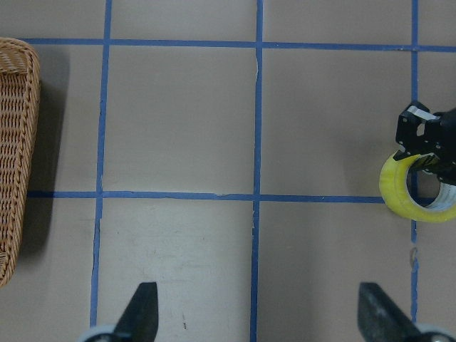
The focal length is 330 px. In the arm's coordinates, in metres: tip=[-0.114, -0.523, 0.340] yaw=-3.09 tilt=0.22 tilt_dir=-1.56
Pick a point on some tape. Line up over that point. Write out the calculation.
Tape: pixel (440, 210)
Going straight down, the gripper lands at: (239, 233)
Error right in the picture ≈ 0.278 m
Error up in the picture ≈ 0.029 m
Picture right, in the arm's axes = (cos(yaw), sin(yaw)) = (cos(-3.09), sin(-3.09)) = (-0.999, -0.052)
Picture up, in the arm's axes = (-sin(yaw), cos(yaw)) = (0.052, -0.999)
Move = error right × picture right + error up × picture up = 0.278 × (-0.999, -0.052) + 0.029 × (0.052, -0.999) = (-0.276, -0.043) m
New position = tip + move = (-0.114, -0.523) + (-0.276, -0.043) = (-0.390, -0.566) m
Distance to move = √((-0.276)² + (-0.043)²) = 0.279 m
Lined up already (within 0.02 m)? 0.279 ≥ 0.02, so no
